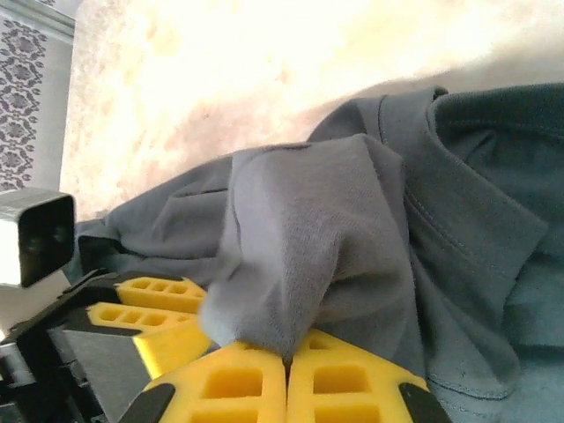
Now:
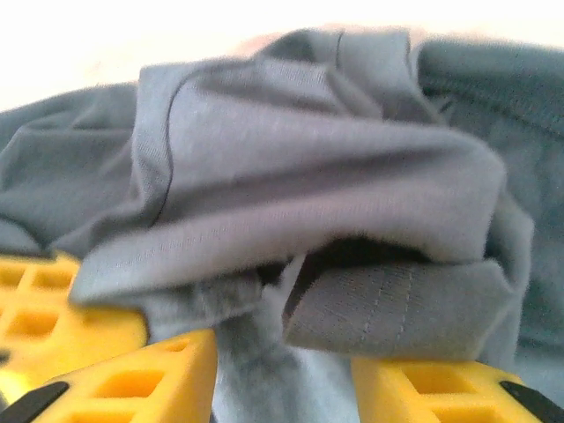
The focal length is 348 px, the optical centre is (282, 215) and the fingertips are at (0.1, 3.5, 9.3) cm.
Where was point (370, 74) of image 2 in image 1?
[403, 128]
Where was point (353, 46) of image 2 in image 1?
[391, 107]
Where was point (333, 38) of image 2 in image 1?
[376, 103]
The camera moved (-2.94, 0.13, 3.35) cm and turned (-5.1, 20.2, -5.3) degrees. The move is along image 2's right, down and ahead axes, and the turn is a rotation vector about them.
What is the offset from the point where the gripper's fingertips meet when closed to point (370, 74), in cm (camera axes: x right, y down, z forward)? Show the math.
In image 1: (403, 128)
Lens distortion: small
Without the rotation = (403, 128) rotated by (5.1, -20.2, 5.3) degrees = (286, 106)
Disparity in x = 286 − 370 = -84 px
Pixels from centre = 286 − 282 = 4 px
Depth = (focal length × move right − pixels from centre × move ahead) ÷ disparity = (348 × (-2.94) − 4 × 3.35) ÷ (-84) = (-1023.12 − 13.4) ÷ (-84) = -1036.52 ÷ (-84) = 12.3 cm
Right of the camera = (x − centre x) × depth ÷ focal length = (370 − 282) × 12.3 ÷ 348 = 3.1 cm
Down from the camera = (y − centre y) × depth ÷ focal length = (74 − 215) × 12.3 ÷ 348 = -5.0 cm
Offset = (right, down, depth) − fingertips = (3.1, -5.0, 12.3) − (0.1, 3.5, 9.3) = (3.0, -8.5, 3.0) cm
Between the fingers? no
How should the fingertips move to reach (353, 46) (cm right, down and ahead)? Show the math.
In image 1: (391, 107)
Lens distortion: small
Without the rotation = (391, 107) rotated by (5.1, -20.2, 5.3) degrees = (277, 83)
Disparity in x = 277 − 353 = -76 px
Pixels from centre = 277 − 282 = -5 px
Depth = (focal length × move right − pixels from centre × move ahead) ÷ disparity = (348 × (-2.94) − (-5) × 3.35) ÷ (-76) = (-1023.12 − (-16.75)) ÷ (-76) = -1006.37 ÷ (-76) = 13.2 cm
Right of the camera = (x − centre x) × depth ÷ focal length = (353 − 282) × 13.2 ÷ 348 = 2.7 cm
Down from the camera = (y − centre y) × depth ÷ focal length = (46 − 215) × 13.2 ÷ 348 = -6.4 cm
Offset = (right, down, depth) − fingertips = (2.7, -6.4, 13.2) − (0.1, 3.5, 9.3) = (2.6, -9.9, 3.9) cm
Between the fingers? no
